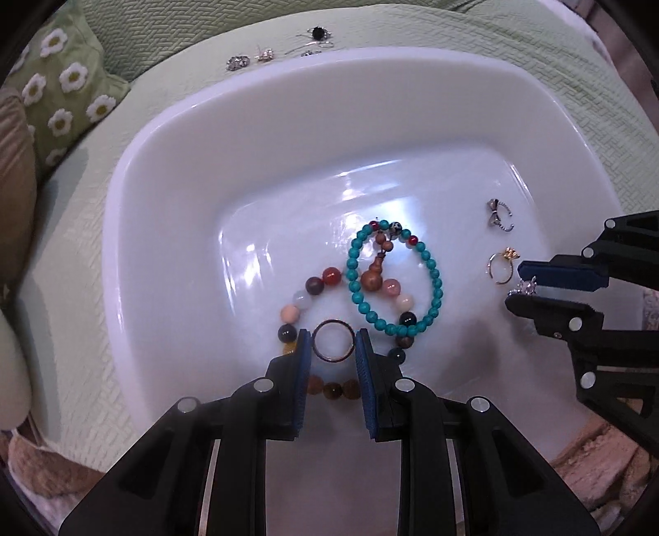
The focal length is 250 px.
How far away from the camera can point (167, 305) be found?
0.303 feet

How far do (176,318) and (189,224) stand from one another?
54 millimetres

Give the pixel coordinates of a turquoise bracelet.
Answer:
(434, 284)

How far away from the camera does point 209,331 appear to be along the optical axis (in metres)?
0.116

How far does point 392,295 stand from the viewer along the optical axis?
131 millimetres

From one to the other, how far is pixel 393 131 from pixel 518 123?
10.7 cm

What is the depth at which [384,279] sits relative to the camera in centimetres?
13.6

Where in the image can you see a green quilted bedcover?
(576,95)

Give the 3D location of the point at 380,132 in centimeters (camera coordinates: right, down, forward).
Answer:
(3.1, -8.3, 13.1)

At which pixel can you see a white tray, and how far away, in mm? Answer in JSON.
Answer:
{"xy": [136, 231], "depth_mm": 83}

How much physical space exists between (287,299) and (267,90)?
0.351 ft

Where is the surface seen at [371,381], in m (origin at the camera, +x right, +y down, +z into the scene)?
(0.015, 0.038, 0.082)

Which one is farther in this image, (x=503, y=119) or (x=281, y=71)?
(x=503, y=119)

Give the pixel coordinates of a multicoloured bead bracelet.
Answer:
(312, 284)

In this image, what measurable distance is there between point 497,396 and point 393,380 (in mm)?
104

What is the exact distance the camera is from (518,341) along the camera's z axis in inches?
5.05

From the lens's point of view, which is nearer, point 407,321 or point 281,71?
point 281,71

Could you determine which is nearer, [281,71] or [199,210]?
[281,71]

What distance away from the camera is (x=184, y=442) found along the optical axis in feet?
0.160

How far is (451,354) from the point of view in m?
0.129

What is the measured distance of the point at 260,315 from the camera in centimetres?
13.5

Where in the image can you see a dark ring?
(333, 342)
